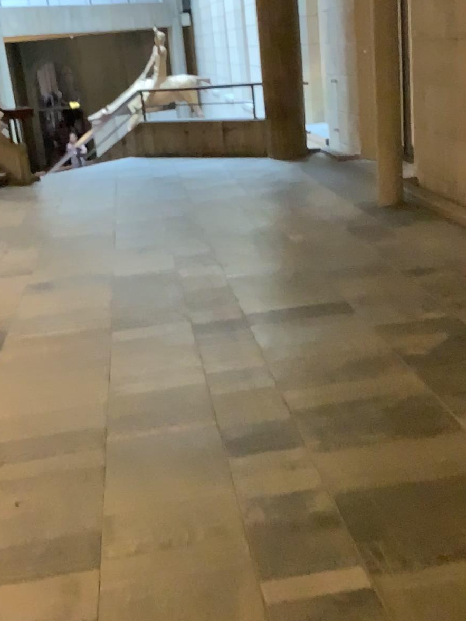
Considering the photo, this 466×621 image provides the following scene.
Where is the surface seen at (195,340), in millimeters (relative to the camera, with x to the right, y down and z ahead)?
(-190, 156, 4340)

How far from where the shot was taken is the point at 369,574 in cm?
238

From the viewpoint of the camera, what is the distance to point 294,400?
11.6 ft

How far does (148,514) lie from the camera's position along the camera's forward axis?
2.80 meters

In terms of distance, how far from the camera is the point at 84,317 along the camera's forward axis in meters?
4.95

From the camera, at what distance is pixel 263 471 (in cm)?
301

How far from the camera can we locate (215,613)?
2.28 meters

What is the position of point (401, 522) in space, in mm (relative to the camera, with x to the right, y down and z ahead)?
(518, 654, 2601)

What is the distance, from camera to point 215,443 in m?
3.24

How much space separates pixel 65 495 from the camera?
299 centimetres

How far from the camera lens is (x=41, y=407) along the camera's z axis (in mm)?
3759

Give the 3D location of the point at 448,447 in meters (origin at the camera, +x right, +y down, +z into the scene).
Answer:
(0.78, 0.49, 3.04)
